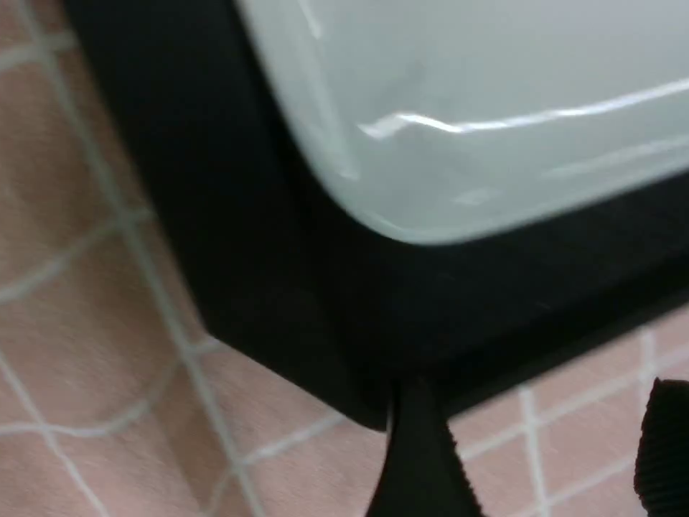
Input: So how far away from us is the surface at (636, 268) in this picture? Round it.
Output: 0.20 meters.
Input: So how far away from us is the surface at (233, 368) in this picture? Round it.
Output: 0.16 meters.
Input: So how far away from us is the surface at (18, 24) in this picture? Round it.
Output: 0.12 meters.
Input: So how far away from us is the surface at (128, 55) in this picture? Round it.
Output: 0.12 meters.
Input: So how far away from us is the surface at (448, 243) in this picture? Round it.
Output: 0.17 meters.
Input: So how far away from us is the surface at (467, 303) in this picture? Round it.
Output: 0.18 meters.
